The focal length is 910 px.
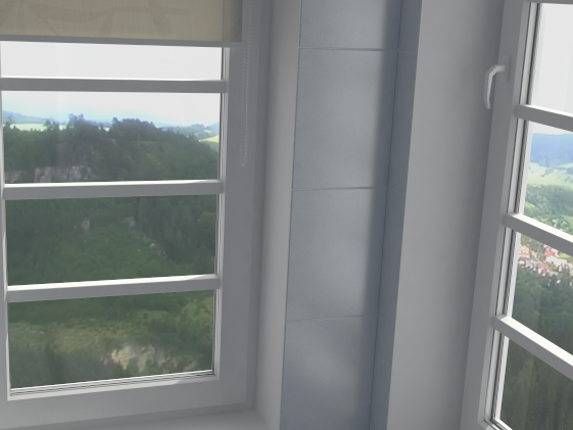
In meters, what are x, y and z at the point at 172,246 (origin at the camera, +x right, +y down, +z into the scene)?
(-0.29, 0.08, 2.30)

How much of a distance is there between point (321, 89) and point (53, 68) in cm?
62

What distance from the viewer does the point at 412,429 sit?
7.60 ft

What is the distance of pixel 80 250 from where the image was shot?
87.7 inches

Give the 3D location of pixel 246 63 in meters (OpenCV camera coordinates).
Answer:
(-0.10, -0.37, 2.24)

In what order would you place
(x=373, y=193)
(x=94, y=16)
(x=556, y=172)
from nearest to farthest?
(x=556, y=172) → (x=94, y=16) → (x=373, y=193)

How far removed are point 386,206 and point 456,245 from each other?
0.64ft

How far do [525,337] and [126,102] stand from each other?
1085 millimetres

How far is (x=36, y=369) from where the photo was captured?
2265 millimetres

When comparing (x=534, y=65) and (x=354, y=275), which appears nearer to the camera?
(x=534, y=65)

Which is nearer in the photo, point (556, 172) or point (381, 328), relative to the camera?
point (556, 172)

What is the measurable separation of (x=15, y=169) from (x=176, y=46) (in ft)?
1.57

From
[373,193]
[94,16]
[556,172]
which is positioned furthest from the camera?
[373,193]

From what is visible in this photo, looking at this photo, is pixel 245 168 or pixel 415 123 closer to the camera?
pixel 415 123

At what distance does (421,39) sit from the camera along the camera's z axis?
2062 mm

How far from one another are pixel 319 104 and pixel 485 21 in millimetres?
431

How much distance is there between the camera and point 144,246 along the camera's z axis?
2.28 meters

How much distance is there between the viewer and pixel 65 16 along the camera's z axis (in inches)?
80.9

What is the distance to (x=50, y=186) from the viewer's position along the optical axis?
2.16 m

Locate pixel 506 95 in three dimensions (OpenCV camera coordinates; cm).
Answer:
(50, -27, 208)

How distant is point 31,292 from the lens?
2208mm

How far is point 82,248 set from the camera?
2.23 meters

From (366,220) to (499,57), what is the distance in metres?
0.50
